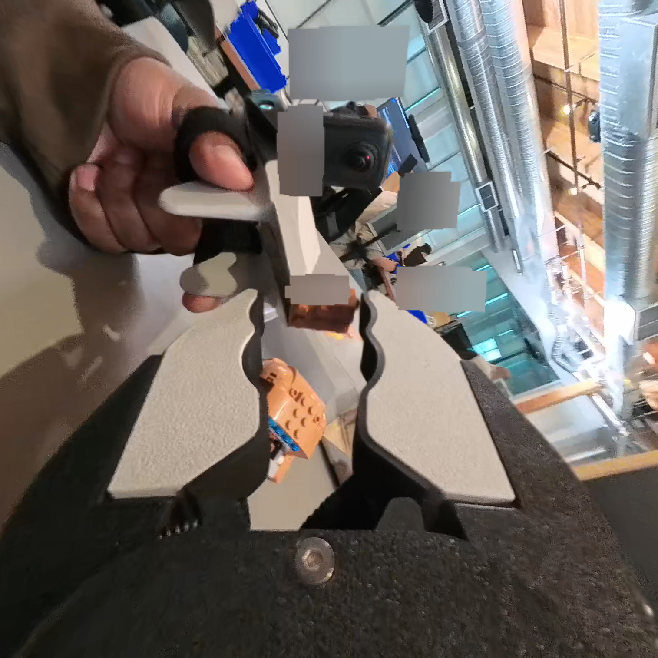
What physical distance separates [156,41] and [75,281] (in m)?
0.43

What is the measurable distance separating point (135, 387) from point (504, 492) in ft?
0.26

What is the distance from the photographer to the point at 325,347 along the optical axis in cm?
46.5

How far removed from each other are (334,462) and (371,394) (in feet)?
0.87

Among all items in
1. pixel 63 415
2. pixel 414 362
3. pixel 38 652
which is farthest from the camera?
pixel 63 415

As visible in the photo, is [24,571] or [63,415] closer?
[24,571]

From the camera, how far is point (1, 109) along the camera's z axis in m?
0.16

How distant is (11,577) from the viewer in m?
0.05

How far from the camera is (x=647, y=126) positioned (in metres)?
2.29

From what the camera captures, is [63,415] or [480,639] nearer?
[480,639]

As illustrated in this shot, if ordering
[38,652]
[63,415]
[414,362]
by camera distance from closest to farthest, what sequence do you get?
[38,652] < [414,362] < [63,415]

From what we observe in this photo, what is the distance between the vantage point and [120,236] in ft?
0.59

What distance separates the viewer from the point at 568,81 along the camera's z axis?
3.56 meters

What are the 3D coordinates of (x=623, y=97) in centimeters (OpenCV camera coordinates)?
(191.0, -152.1, 233.4)

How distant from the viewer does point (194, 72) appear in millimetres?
501

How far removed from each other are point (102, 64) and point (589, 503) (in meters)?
0.24

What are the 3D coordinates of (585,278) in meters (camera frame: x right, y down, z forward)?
(3.613, -0.734, 5.131)

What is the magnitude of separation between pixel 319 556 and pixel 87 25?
244 millimetres

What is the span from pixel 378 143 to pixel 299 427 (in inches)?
7.34

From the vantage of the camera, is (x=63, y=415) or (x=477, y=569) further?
(x=63, y=415)

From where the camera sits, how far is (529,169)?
4953mm

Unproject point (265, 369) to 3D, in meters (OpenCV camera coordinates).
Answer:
(-0.039, 0.023, 0.204)

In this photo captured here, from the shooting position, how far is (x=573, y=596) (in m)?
0.05
